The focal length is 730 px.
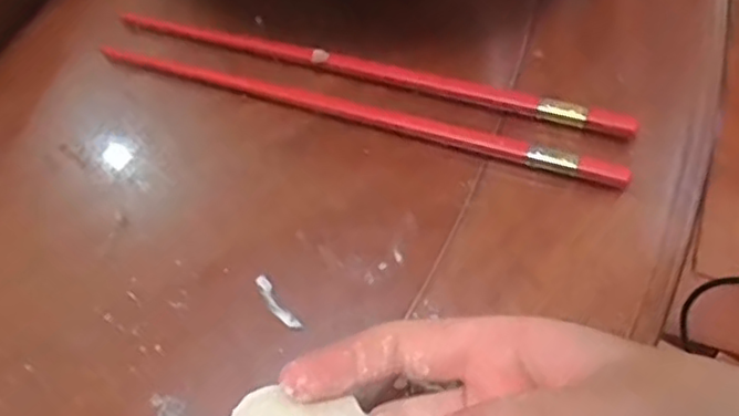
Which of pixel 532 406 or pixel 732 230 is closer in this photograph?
pixel 532 406

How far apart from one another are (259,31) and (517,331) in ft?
0.63

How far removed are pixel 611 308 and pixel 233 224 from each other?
0.15 metres

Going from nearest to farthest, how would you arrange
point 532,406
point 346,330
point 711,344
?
point 532,406, point 346,330, point 711,344

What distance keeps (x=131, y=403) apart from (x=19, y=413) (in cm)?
4.0

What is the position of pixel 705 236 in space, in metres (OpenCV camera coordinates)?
(0.276, 0.023, 0.588)

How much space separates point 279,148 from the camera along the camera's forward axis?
0.30 metres

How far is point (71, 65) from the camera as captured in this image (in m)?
0.33

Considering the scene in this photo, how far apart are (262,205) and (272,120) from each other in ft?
0.13

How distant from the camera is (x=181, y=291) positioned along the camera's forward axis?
278mm

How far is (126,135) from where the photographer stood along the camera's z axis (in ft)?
1.02

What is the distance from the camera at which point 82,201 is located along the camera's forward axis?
300 millimetres

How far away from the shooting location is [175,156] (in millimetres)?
305

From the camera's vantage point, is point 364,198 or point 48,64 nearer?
point 364,198

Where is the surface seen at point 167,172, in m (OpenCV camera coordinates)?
(-0.082, -0.015, 0.303)

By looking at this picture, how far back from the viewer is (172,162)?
304 mm

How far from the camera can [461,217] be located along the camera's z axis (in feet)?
0.92

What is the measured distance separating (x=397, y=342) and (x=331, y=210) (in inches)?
3.33

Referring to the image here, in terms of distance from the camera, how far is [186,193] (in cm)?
29.8

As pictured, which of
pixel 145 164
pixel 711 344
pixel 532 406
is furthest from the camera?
pixel 711 344

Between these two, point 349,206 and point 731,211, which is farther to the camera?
point 731,211

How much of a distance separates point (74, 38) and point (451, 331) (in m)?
0.23

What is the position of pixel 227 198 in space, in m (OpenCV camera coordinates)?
(-0.057, -0.004, 0.294)
